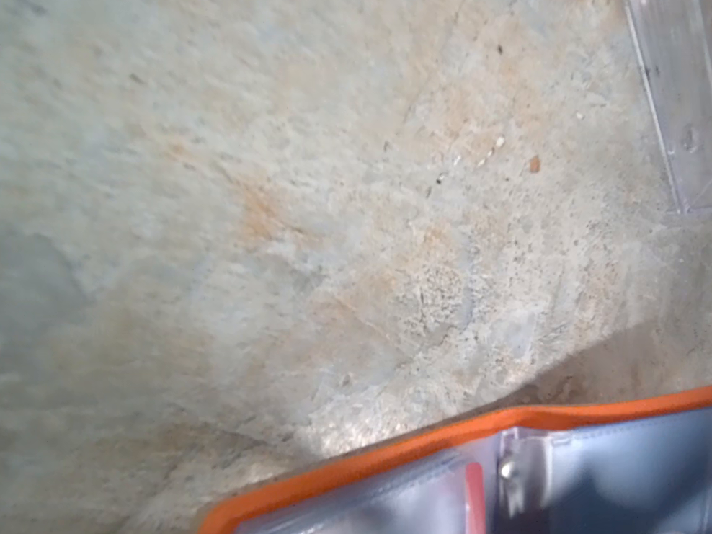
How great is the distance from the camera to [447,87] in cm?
10.4

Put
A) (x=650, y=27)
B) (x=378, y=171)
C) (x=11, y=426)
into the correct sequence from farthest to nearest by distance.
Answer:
(x=650, y=27), (x=378, y=171), (x=11, y=426)

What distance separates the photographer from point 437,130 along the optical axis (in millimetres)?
104

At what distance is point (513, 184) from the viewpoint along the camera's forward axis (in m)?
0.115

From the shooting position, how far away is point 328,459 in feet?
0.315

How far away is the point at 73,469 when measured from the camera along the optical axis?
7.6 cm

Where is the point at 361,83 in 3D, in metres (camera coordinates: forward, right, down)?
(0.096, 0.001, -0.031)

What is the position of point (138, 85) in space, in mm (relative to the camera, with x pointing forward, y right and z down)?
(79, -32, -24)

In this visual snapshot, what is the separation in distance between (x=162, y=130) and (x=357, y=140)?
0.033m

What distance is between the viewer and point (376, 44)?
97 millimetres

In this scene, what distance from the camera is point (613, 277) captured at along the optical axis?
13.5 centimetres

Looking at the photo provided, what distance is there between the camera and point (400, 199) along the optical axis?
0.101 meters

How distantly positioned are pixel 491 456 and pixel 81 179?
9.6cm

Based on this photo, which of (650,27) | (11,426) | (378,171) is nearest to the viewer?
(11,426)

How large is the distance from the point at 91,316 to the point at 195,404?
0.068ft

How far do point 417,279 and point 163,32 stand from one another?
59 millimetres

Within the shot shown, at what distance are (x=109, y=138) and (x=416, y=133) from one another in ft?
0.177

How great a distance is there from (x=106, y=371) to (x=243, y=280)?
0.082 feet

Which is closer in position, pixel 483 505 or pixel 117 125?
pixel 117 125

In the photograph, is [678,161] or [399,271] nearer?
[399,271]

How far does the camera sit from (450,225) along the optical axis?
107mm

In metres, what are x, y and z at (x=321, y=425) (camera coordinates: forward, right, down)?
(0.095, -0.007, 0.030)

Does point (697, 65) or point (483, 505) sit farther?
point (697, 65)
